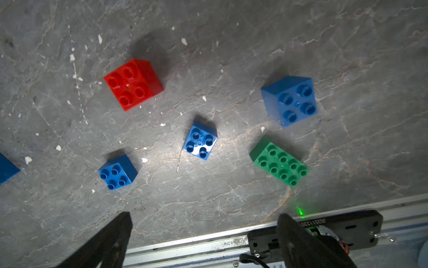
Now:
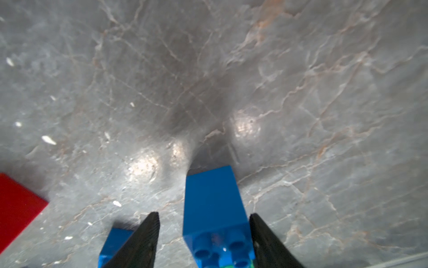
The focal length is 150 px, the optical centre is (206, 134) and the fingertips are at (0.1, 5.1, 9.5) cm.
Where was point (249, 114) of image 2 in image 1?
[301, 39]
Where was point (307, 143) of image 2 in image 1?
[332, 67]
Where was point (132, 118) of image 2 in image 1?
[235, 33]
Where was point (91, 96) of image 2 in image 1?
[217, 16]
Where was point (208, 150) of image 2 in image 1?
[271, 63]
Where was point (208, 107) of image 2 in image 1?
[279, 31]
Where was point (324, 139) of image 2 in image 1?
[343, 65]
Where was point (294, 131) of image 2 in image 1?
[325, 56]
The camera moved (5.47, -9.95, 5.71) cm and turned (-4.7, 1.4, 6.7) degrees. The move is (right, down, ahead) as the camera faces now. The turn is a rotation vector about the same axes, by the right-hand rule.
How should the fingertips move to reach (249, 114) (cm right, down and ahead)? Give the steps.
Match in image 1: (301, 39)
Lens distortion: small, but non-square pixels can throw off triangulation
Estimated depth ≈ 8.7 cm
Right of the camera = (x - centre x) · depth / focal length = (249 - 206) · 8.7 / 150 = 2.5 cm
Down from the camera = (y - centre y) · depth / focal length = (114 - 134) · 8.7 / 150 = -1.2 cm
From the fingertips = (right, down, depth) - fingertips = (2.5, -1.2, 8.7) - (0.1, 5.1, 9.5) = (2.4, -6.3, -0.8) cm
Would the fingertips close on that exact spot? no
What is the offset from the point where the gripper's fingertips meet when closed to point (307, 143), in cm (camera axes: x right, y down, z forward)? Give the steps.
Match in image 1: (332, 67)
Lens distortion: small, but non-square pixels can throw off triangulation
Estimated depth ≈ 9.9 cm
Right of the camera = (x - centre x) · depth / focal length = (307 - 206) · 9.9 / 150 = 6.7 cm
Down from the camera = (y - centre y) · depth / focal length = (143 - 134) · 9.9 / 150 = 0.6 cm
From the fingertips = (right, down, depth) - fingertips = (6.7, 0.6, 9.9) - (0.1, 5.1, 9.5) = (6.6, -4.5, 0.4) cm
Would the fingertips close on that exact spot? no
